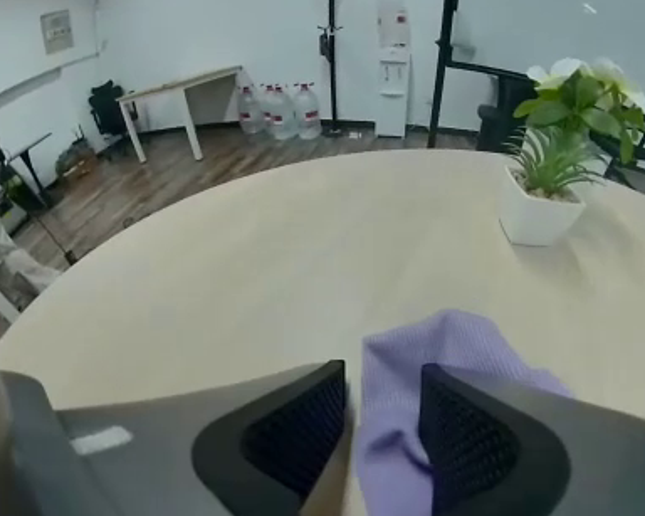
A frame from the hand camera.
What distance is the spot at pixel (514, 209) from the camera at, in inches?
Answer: 5.7 inches.
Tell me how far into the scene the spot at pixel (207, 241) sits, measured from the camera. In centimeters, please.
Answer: 20.9 centimeters.
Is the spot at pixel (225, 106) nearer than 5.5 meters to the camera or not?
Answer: Yes.
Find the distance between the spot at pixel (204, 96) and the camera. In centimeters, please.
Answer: 268.4 centimeters.
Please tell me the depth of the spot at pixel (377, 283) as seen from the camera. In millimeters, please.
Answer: 155 millimeters.
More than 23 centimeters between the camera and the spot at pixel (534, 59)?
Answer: Yes.
